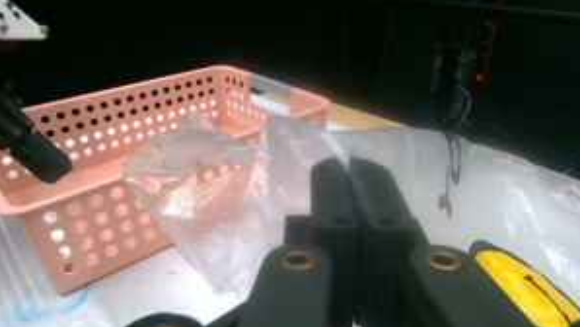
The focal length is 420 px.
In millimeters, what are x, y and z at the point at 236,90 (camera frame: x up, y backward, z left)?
(92, -546, 67)

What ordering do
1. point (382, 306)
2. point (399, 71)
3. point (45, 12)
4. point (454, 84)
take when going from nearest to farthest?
point (382, 306) < point (45, 12) < point (399, 71) < point (454, 84)

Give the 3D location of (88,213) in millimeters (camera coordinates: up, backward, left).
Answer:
(-35, -303, 141)

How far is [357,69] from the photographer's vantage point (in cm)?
152.2

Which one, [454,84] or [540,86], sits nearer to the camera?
[540,86]

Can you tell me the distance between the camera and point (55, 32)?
1127 mm

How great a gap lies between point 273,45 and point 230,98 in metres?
1.085

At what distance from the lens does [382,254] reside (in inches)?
3.10

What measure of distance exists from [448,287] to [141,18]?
4.536 feet

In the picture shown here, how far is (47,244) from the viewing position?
29.5 cm

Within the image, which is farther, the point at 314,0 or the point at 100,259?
the point at 314,0

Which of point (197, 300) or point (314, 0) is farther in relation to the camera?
point (314, 0)

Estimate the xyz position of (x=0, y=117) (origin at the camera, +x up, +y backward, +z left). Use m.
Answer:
(0.033, -0.324, 0.213)

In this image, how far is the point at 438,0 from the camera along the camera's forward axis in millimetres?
1102

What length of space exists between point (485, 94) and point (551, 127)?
0.361 m

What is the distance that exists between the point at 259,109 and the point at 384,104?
107.4 cm

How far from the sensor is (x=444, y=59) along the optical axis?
1.853 m

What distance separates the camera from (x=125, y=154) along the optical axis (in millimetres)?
515

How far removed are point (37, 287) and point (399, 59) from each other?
4.520ft

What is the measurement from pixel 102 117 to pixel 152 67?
0.938 m

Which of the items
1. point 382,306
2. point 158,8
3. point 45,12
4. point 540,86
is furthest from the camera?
point 540,86

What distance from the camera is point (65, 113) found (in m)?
0.465

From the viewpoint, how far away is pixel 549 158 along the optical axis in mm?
1681
